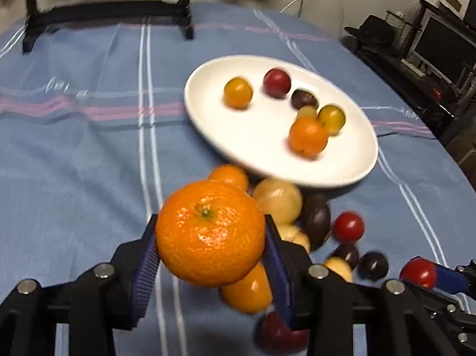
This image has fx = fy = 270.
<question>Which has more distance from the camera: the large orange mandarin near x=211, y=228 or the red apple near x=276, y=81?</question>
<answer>red apple</answer>
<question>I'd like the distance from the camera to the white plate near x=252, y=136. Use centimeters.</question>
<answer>30.8</answer>
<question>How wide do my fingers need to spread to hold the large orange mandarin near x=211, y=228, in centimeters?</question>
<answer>4.2</answer>
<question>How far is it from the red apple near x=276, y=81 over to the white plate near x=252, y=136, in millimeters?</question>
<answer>103</answer>
